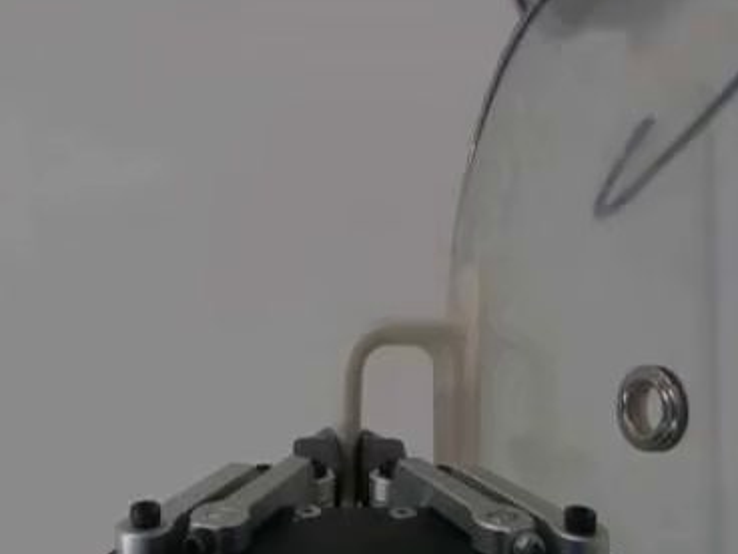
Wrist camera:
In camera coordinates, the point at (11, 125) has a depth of 505 millimetres.
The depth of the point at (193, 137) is 514 millimetres.
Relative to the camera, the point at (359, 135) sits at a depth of 531 millimetres.
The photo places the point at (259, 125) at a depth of 520 millimetres.
